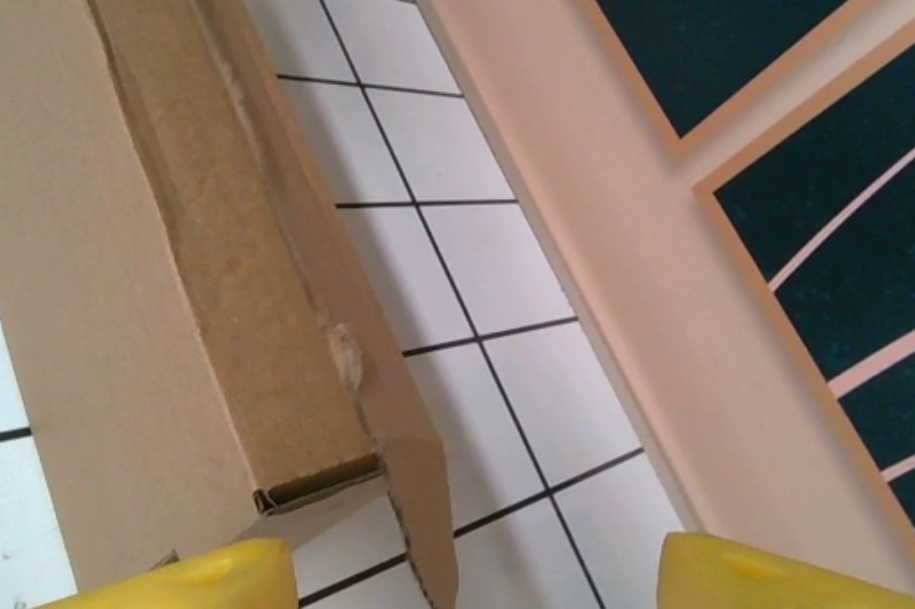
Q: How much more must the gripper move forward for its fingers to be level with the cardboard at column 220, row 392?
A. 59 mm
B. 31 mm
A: A
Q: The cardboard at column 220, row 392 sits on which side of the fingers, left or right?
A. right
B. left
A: B
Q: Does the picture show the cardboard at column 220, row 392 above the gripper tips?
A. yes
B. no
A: A
